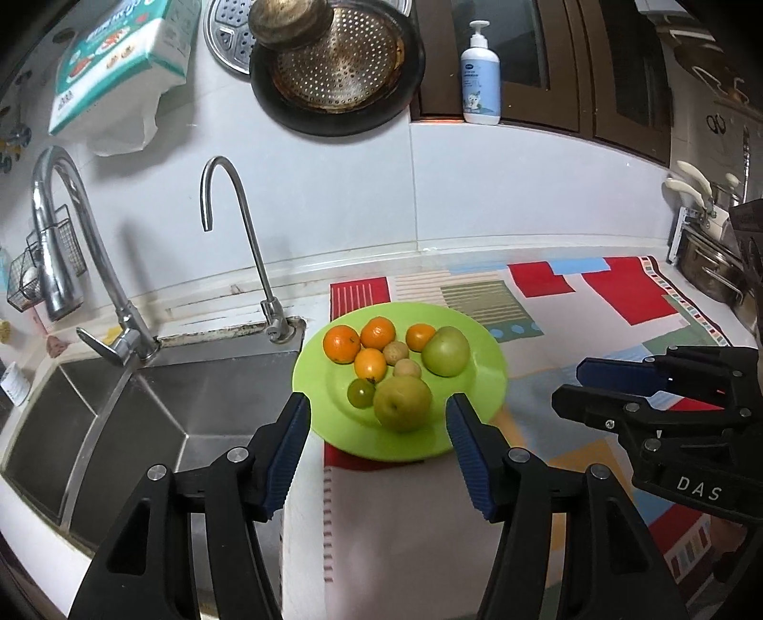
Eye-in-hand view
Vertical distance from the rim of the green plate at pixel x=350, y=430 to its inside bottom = 14 mm
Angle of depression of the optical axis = 35 deg
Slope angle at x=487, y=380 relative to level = 17 deg
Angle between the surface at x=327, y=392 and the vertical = 70 deg
